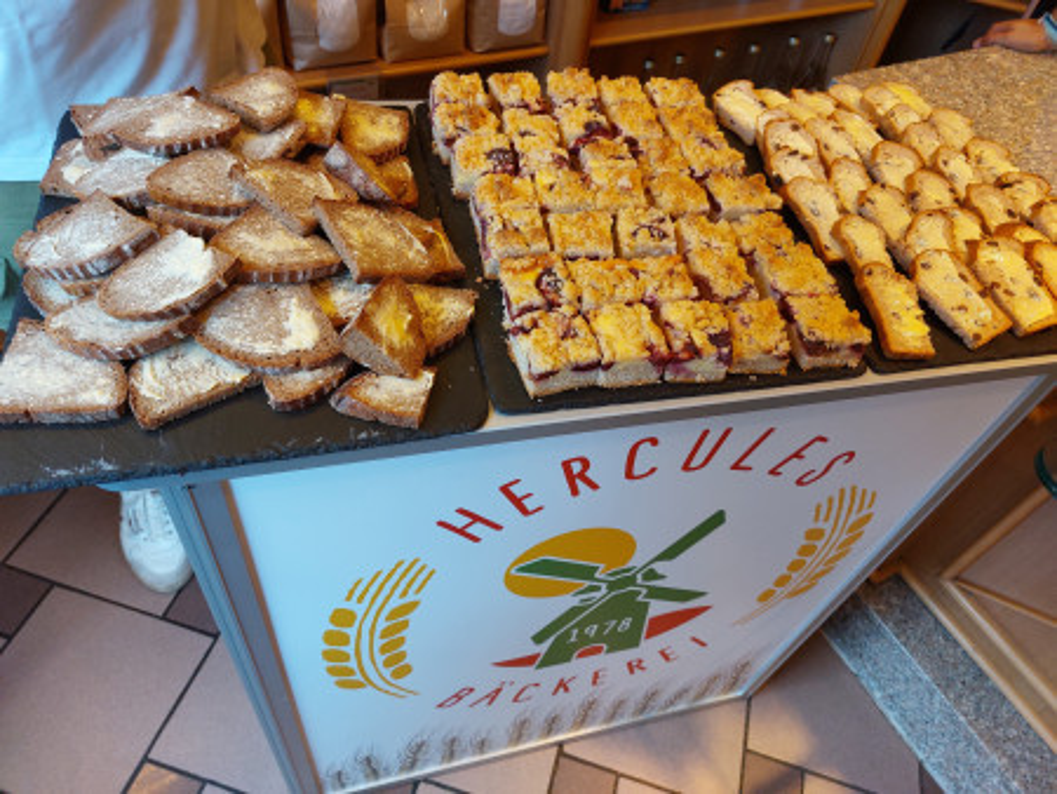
the pastry with red filling at pixel 553,353 observed depth = 83.8 cm.
grip width for the pastry with red filling at pixel 553,353 = 6.8 cm.
the white sneaker at pixel 153,541 observed depth = 140.4 cm.
